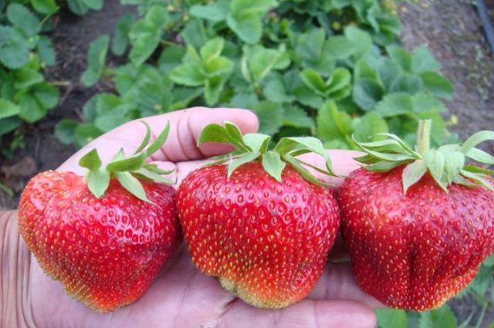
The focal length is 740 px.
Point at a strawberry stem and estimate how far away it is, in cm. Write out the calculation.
Location: (424, 136)
Edges: (421, 153), (425, 120)
Size in the image = sqrt((425 - 421)^2 + (153 - 120)^2) = 33 px
True size: about 1.4 cm
Distance from the camera = focal length * true size / size in the image = 740 * 1.4 / 33 = 31.4 cm
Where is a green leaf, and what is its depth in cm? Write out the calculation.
Location: (147, 34)
Edges: (133, 62), (160, 6)
Size in the image = sqrt((160 - 133)^2 + (62 - 6)^2) = 62 px
True size: about 4.3 cm
Distance from the camera = focal length * true size / size in the image = 740 * 4.3 / 62 = 51.3 cm
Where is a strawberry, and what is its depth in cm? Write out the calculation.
Location: (102, 226)
Edges: (40, 265), (170, 186)
Size in the image = sqrt((170 - 40)^2 + (265 - 186)^2) = 152 px
True size: about 6.0 cm
Distance from the camera = focal length * true size / size in the image = 740 * 6.0 / 152 = 29.2 cm
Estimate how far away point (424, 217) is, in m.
0.28
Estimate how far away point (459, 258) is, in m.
0.29
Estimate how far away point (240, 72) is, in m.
0.49
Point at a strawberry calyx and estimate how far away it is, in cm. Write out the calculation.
Location: (264, 152)
Edges: (197, 138), (336, 175)
Size in the image = sqrt((336 - 197)^2 + (175 - 138)^2) = 144 px
True size: about 5.5 cm
Distance from the camera = focal length * true size / size in the image = 740 * 5.5 / 144 = 28.3 cm
